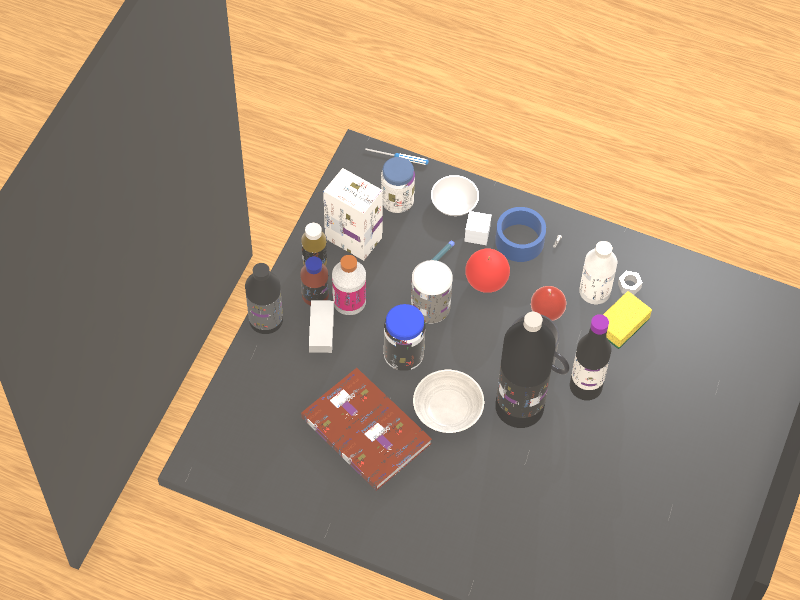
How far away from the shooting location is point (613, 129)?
4.325 metres

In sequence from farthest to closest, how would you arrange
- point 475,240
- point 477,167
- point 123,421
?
point 477,167 > point 123,421 > point 475,240

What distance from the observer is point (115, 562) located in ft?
12.243

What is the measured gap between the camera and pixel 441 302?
3.234 metres

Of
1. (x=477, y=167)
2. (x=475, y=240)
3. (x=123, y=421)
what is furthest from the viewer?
(x=477, y=167)

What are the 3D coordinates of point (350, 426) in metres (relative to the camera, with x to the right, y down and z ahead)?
(-0.088, 0.225, 3.163)

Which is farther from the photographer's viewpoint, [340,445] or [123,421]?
[123,421]

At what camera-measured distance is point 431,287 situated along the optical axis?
320.6 centimetres

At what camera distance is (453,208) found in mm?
3422

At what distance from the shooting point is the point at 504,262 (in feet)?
10.787

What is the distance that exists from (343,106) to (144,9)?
54.56 inches

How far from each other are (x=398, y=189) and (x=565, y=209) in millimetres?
334

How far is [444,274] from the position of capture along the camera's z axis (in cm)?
322.1

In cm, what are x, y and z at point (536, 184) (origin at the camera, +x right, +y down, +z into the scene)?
(32.5, -27.5, 423.9)

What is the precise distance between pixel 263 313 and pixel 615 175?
1330mm

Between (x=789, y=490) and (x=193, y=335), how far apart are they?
1702 millimetres

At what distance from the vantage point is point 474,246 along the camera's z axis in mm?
3383

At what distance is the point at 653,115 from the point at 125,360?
5.019 ft

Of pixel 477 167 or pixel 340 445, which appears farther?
pixel 477 167

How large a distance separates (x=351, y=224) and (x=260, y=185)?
38.73 inches

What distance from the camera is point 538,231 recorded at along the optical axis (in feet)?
11.111

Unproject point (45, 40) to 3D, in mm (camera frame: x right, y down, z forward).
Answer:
(-883, -647, 4440)
